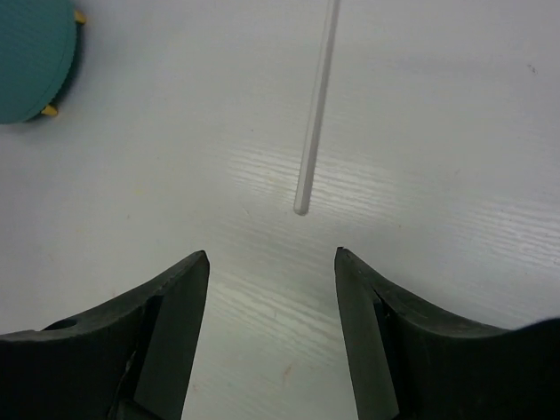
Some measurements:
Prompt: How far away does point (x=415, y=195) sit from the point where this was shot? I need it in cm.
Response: Approx. 20.5 centimeters

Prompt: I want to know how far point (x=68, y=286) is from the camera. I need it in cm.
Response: Approx. 29.7 centimeters

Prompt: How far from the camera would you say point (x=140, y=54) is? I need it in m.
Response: Approx. 0.296 meters

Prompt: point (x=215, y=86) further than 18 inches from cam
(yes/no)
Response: No

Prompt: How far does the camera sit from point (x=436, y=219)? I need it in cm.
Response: Approx. 19.9 centimeters

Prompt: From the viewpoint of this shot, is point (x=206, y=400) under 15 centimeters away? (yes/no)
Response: No

